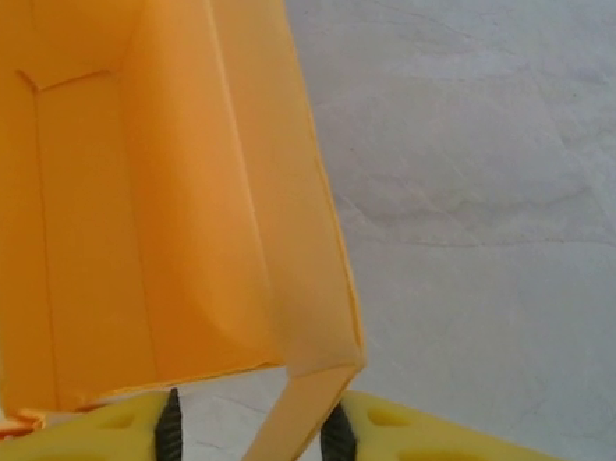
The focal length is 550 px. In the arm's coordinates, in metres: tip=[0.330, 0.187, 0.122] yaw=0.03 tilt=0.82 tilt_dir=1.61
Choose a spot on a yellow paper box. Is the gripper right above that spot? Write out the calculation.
Yellow paper box: at (84, 215)
Spot straight below the gripper: (254, 420)
Error right in the picture: about -0.065 m
Error up in the picture: about 0.075 m
Picture right, in the arm's axes = (cos(yaw), sin(yaw)) = (cos(0.03), sin(0.03)) = (1.000, 0.030)
Picture up, in the arm's axes = (-sin(yaw), cos(yaw)) = (-0.030, 1.000)
Move = error right * picture right + error up * picture up = -0.065 * (1.000, 0.030) + 0.075 * (-0.030, 1.000) = (-0.067, 0.073) m
Goal = tip + move = (0.330, 0.187) + (-0.067, 0.073) = (0.263, 0.260) m
Distance to move = sqrt((-0.067)^2 + 0.073^2) = 0.099 m
Lined up (within 0.02 m)? 0.099 >= 0.02, so no
